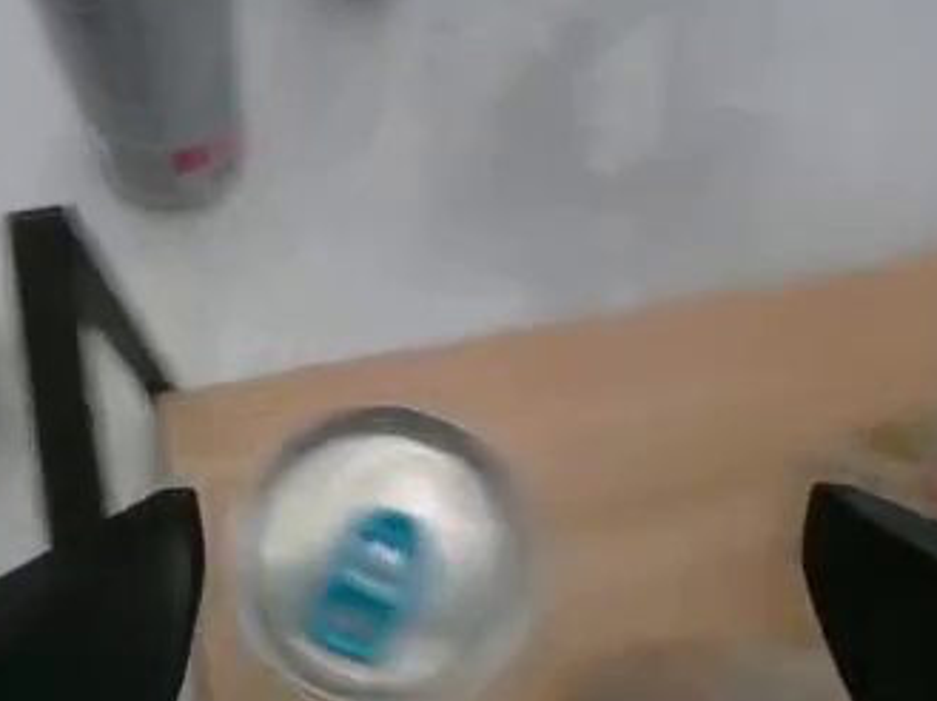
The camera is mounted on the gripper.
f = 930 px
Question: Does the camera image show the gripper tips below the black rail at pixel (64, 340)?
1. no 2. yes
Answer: 2. yes

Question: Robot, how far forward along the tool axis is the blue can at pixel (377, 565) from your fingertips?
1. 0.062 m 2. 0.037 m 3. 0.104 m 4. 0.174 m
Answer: 2. 0.037 m

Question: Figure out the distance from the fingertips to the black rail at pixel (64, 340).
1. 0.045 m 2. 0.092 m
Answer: 2. 0.092 m

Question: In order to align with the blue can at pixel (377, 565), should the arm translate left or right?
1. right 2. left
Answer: 2. left

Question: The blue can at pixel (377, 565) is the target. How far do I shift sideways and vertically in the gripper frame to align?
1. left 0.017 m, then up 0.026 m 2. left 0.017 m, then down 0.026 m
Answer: 2. left 0.017 m, then down 0.026 m

